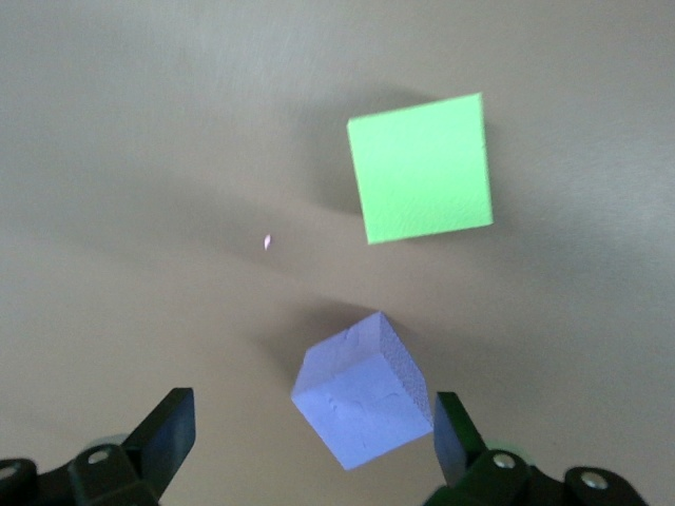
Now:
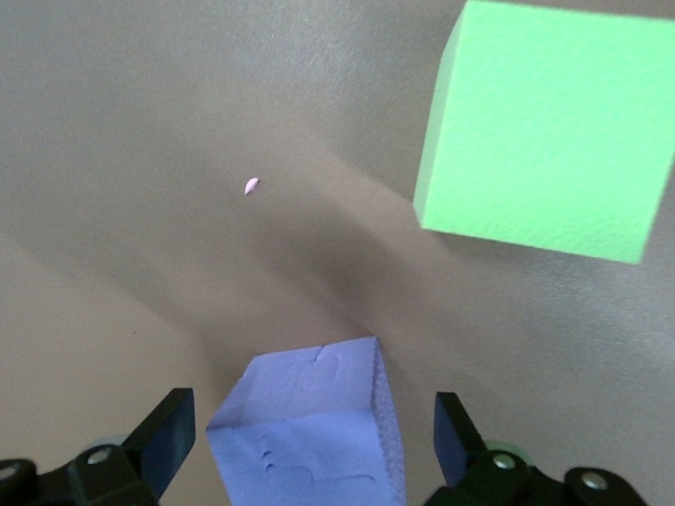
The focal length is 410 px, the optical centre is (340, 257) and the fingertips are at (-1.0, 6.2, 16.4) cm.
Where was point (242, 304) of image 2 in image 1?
[287, 318]
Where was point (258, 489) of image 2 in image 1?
[333, 423]
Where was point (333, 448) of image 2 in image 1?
[368, 384]
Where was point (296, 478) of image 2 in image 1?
[353, 409]
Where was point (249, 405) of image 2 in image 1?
[312, 376]
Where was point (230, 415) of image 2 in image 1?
[302, 387]
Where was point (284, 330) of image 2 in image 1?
[321, 326]
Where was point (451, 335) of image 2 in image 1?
[427, 294]
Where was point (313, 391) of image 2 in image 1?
[347, 356]
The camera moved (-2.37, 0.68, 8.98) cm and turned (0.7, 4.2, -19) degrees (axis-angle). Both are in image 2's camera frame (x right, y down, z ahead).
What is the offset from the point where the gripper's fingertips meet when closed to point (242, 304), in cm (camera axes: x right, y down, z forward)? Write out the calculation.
Match in image 1: (287, 318)
Lens distortion: small
Without the rotation = (287, 318) rotated by (-0.7, -4.2, 19) degrees = (238, 298)
Disparity in y = 298 - 304 = -6 px, too small to triangulate
Depth ~ 19.7 cm
Right of the camera = (x - centre x) * depth / focal length = (242 - 340) * 19.7 / 410 = -4.7 cm
Down from the camera = (y - centre y) * depth / focal length = (304 - 257) * 19.7 / 410 = 2.3 cm
Offset = (right, down, depth) - fingertips = (-4.7, 2.3, 19.7) - (-1.0, 6.2, 16.4) = (-3.7, -3.9, 3.3) cm
Between the fingers? no
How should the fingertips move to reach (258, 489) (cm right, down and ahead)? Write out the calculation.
Match in image 1: (333, 423)
Lens distortion: small
Without the rotation = (333, 423) rotated by (-0.7, -4.2, 19) degrees = (248, 414)
Disparity in y = 414 - 489 = -75 px
Pixels from centre = 414 - 257 = 157 px
Depth = (focal length * move down - pixels from centre * move ahead) / disparity = (410 * 0.68 - 157 * 8.98) / (-75) = (278.8 - 1409.86) / (-75) = -1131.06 / (-75) = 15.1 cm
Right of the camera = (x - centre x) * depth / focal length = (258 - 340) * 15.1 / 410 = -3.0 cm
Down from the camera = (y - centre y) * depth / focal length = (489 - 257) * 15.1 / 410 = 8.5 cm
Offset = (right, down, depth) - fingertips = (-3.0, 8.5, 15.1) - (-1.0, 6.2, 16.4) = (-2.0, 2.3, -1.3) cm
Between the fingers? no
